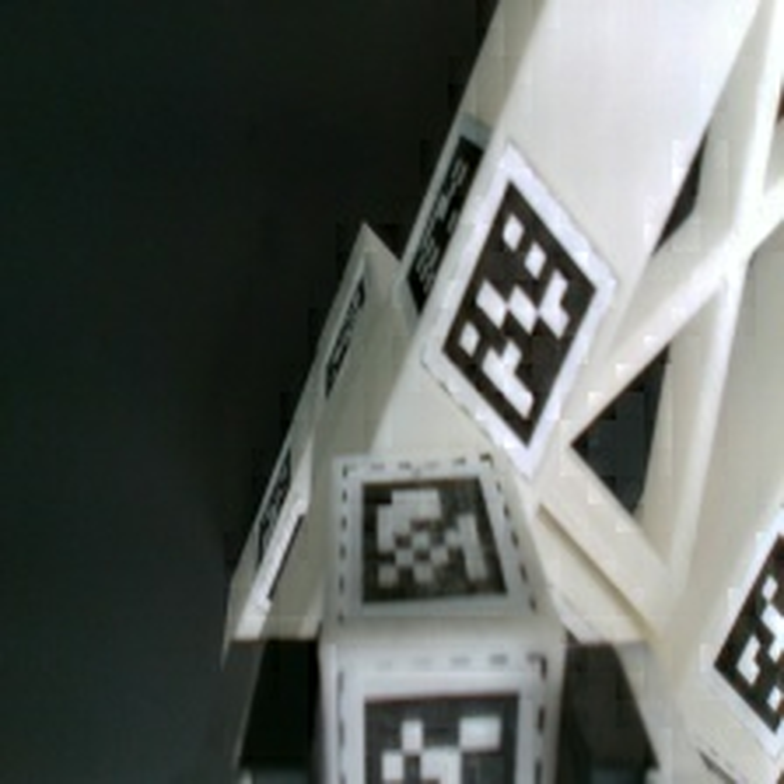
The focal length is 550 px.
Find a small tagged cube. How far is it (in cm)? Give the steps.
Location: (442, 642)
Edge pixels: (327, 621), (554, 621)
Span in the image = 554 - 327 = 227 px
Real span ≈ 2.6 cm
Distance = focal length × real span / span in the image = 550 × 2.6 / 227 = 6.3 cm
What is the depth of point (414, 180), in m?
0.186
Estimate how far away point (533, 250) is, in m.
0.090
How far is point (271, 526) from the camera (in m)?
0.173
